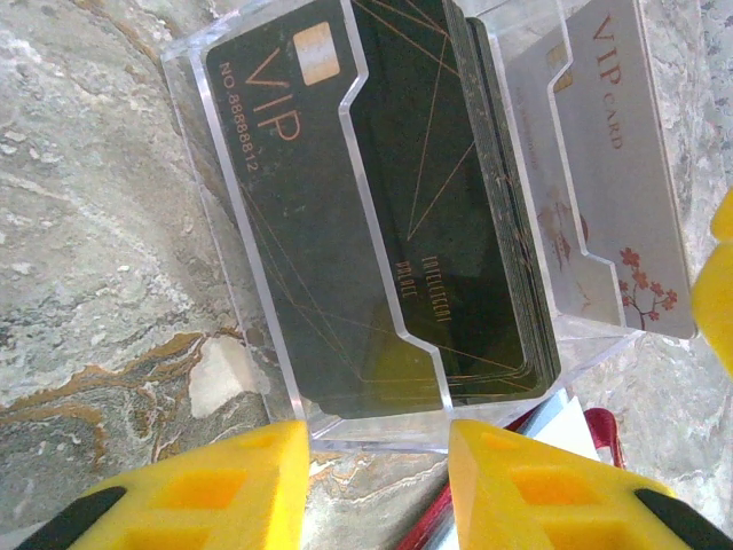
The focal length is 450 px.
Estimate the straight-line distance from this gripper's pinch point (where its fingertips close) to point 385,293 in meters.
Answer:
0.03

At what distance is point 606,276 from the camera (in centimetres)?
13.9

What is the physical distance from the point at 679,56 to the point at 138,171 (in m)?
0.49

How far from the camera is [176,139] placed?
0.348ft

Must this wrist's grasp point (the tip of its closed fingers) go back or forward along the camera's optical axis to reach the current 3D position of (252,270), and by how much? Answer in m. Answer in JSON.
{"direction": "forward", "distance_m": 0.023}

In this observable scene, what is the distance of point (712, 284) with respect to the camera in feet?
0.25

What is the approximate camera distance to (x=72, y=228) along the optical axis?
0.09 m

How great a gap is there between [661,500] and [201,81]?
124 mm

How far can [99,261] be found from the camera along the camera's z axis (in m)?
0.09

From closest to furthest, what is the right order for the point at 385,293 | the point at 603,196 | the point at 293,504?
the point at 293,504, the point at 385,293, the point at 603,196

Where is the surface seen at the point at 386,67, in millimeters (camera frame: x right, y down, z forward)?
(3, -42, 90)

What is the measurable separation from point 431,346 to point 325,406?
0.04 meters

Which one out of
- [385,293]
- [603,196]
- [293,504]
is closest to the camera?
[293,504]

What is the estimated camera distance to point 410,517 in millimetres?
145

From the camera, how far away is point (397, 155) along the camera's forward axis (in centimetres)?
9.3

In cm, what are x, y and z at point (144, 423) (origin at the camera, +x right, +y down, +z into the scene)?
(-4.9, 3.2, 9.7)

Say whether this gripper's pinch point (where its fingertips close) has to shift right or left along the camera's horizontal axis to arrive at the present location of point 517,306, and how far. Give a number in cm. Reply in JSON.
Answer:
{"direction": "right", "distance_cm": 2.9}

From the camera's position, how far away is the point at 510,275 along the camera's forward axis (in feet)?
0.31

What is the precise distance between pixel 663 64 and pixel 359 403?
0.41 metres

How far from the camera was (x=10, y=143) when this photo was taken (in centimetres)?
8.6

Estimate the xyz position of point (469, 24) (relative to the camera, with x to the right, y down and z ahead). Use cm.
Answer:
(2.0, -5.1, 9.0)

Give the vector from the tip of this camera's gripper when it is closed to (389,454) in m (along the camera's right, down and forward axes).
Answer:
(0.004, 0.021, 0.049)

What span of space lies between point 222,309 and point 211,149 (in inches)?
1.58

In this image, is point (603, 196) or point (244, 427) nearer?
point (244, 427)

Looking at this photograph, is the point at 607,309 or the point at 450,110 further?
the point at 607,309

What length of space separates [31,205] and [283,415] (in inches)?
2.90

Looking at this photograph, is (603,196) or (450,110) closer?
(450,110)
